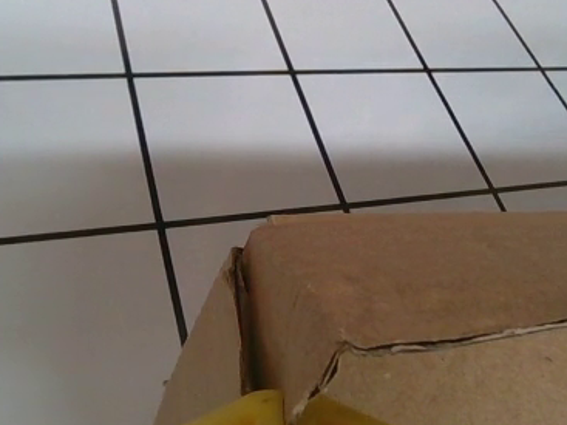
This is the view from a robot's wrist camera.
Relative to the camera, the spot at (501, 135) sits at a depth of 40 centimeters.
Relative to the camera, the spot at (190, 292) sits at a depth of 28 centimeters.
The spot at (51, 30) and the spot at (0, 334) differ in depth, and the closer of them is the spot at (0, 334).
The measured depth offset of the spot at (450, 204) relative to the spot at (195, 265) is 6 centimeters.
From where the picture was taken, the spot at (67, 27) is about 35 centimeters away.
